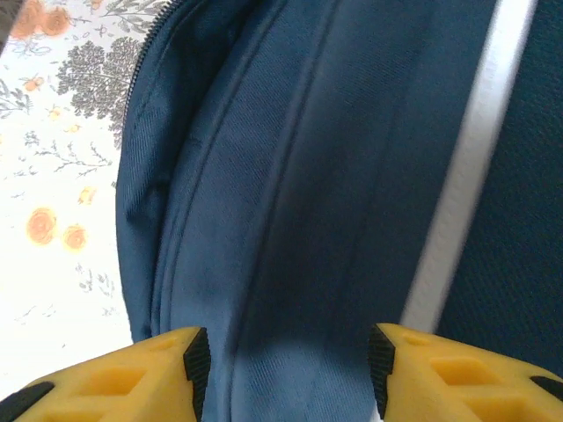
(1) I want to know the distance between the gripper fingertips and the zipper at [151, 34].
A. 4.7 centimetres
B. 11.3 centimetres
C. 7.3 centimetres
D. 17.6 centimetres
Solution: B.
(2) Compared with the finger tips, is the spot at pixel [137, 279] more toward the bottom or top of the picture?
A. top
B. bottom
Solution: A.
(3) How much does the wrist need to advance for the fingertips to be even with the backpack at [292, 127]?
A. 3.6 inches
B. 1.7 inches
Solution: B.
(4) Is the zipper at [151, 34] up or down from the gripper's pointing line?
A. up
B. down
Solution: A.
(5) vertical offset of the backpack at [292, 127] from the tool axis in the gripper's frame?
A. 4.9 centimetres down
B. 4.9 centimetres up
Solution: B.
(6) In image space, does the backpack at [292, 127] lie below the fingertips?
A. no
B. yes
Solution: A.
